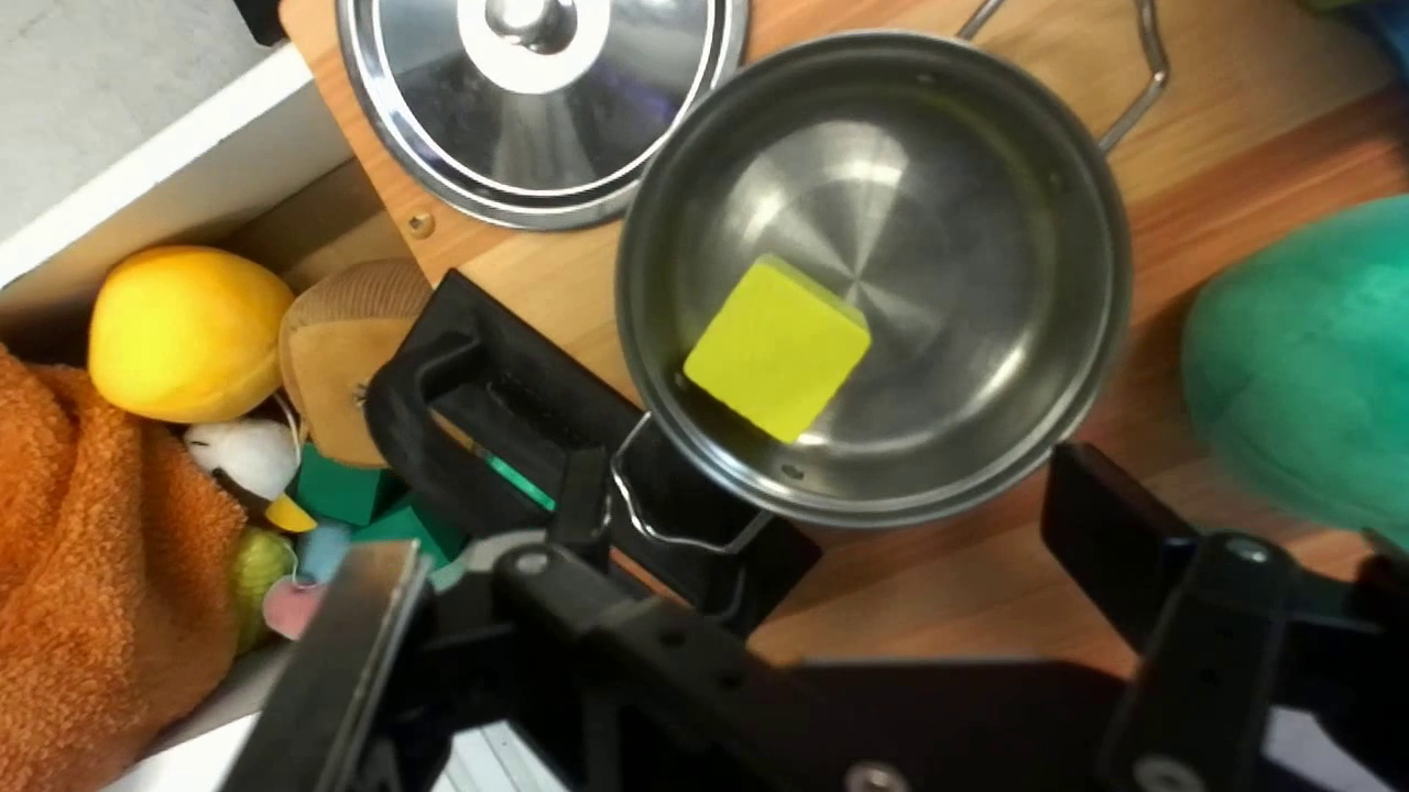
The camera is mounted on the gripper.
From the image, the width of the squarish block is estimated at 1.3 in.
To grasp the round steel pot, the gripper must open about 4.5 in.
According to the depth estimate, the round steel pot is 7.9 in from the camera.
